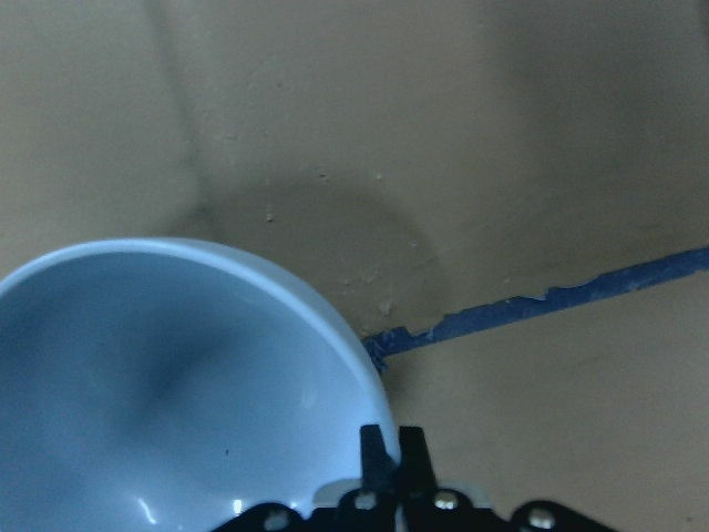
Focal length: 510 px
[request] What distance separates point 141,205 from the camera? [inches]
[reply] 8.0 inches
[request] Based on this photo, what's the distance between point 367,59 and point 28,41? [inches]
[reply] 5.1 inches
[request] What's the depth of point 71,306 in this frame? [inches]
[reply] 6.2 inches
